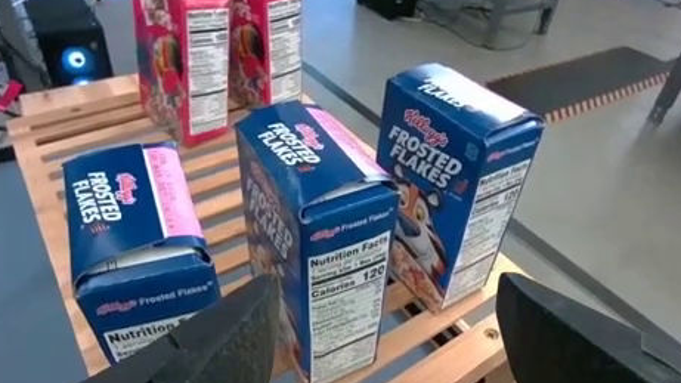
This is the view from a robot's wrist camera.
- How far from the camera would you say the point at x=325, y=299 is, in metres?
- 0.197 metres.
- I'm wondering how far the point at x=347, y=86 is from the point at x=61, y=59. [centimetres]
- 145.9 centimetres.
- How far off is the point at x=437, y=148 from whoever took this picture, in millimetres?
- 237 millimetres.
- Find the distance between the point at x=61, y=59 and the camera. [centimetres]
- 192.2 centimetres.
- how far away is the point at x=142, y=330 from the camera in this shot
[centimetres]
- 15.6 centimetres.
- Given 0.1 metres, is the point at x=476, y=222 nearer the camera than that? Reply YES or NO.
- NO.
